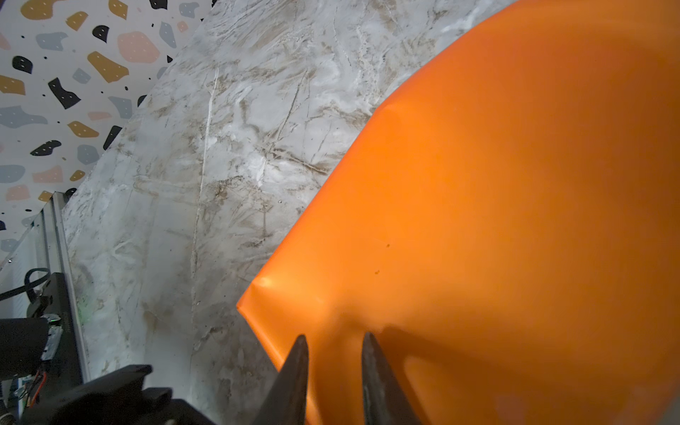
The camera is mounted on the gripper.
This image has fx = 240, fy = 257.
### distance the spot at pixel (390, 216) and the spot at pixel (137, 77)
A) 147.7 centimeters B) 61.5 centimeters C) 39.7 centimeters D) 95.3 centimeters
B

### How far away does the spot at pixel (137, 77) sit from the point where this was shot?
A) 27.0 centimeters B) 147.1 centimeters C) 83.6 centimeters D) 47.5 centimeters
D

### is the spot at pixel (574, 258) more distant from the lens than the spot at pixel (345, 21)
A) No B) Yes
A

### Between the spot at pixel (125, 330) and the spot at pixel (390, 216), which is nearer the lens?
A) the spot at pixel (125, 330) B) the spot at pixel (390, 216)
B

